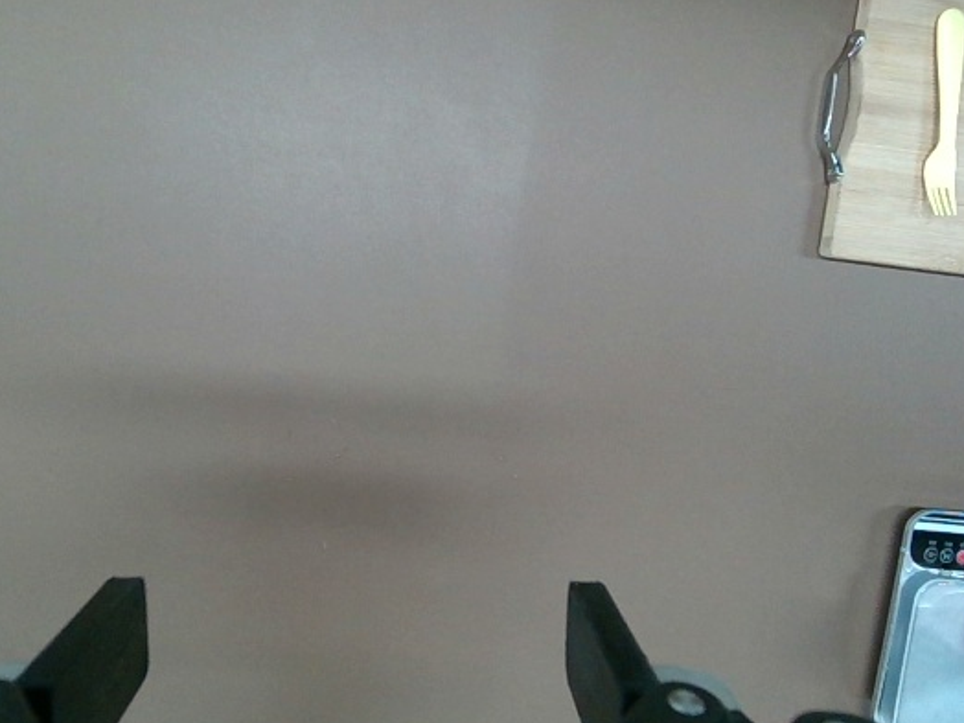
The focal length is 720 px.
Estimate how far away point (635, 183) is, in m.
0.56
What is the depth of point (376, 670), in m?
0.59
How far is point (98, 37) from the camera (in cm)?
51.7
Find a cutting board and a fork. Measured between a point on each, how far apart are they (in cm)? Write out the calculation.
Cutting board: pixel (880, 219), depth ≈ 57.2 cm
Fork: pixel (953, 24), depth ≈ 55.7 cm
Gap across the image ≈ 15.8 cm
Depth gap = 57.2 - 55.7 = 1.5 cm
Straight-line distance = √(gap across the image² + depth gap²) = √(15.8² + 1.5²) = 15.9 cm
